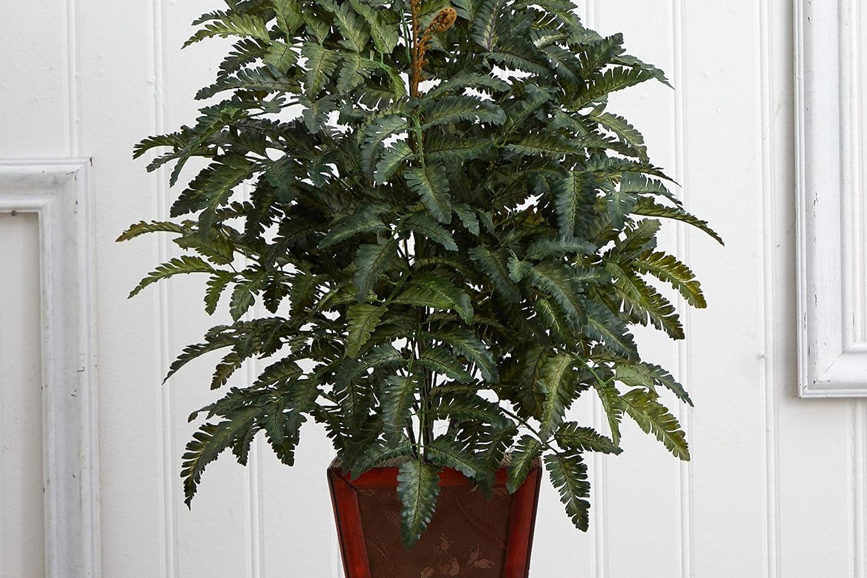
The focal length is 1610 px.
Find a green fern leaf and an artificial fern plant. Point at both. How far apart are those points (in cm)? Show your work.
Green fern leaf: at (556, 390), depth ≈ 165.4 cm
Artificial fern plant: at (420, 208), depth ≈ 168.7 cm
Offset in the image plane ≈ 23.5 cm
Depth offset = 168.7 - 165.4 = 3.3 cm
Distance = √(offset in the image plane² + depth offset²) = √(23.5² + 3.3²) = 23.7 cm
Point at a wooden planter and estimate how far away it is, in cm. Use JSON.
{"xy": [436, 571], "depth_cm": 173.8}
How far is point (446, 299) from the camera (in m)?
1.654
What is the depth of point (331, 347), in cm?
177.6
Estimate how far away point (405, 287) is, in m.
1.711
